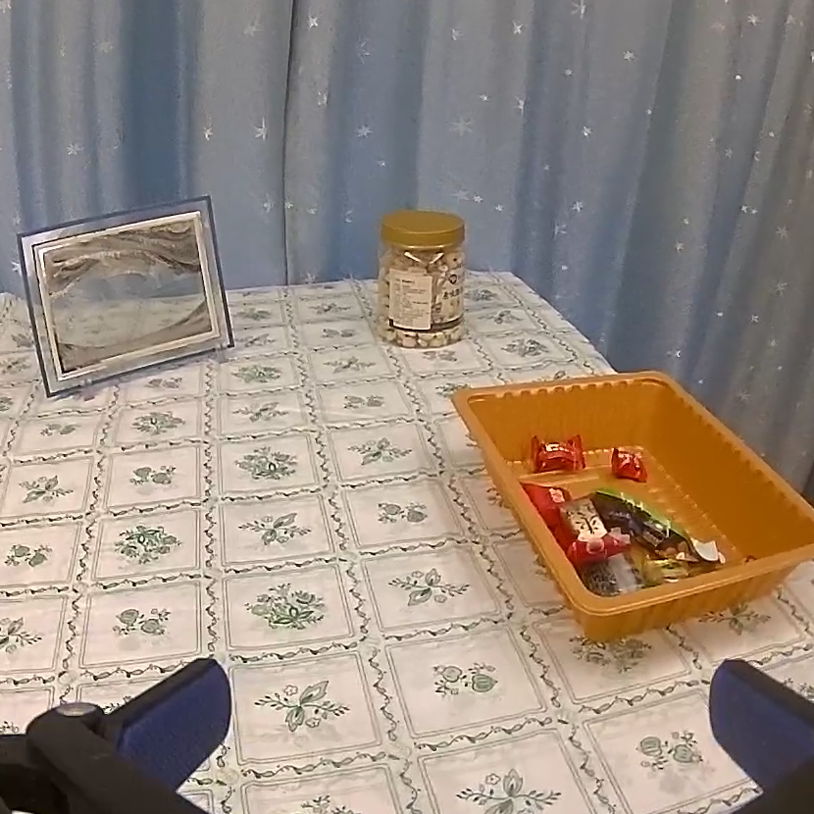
Prompt: One person says the gold-lidded jar is left of the red snack packet at <629, 458> in the camera view; another says right. Which word did the correct person use: right or left?
Response: left

Prompt: If I put my fingers on the left side of the gold-lidded jar, from the camera's view, are they between the gold-lidded jar and the red snack packet at <629, 458>?
Response: no

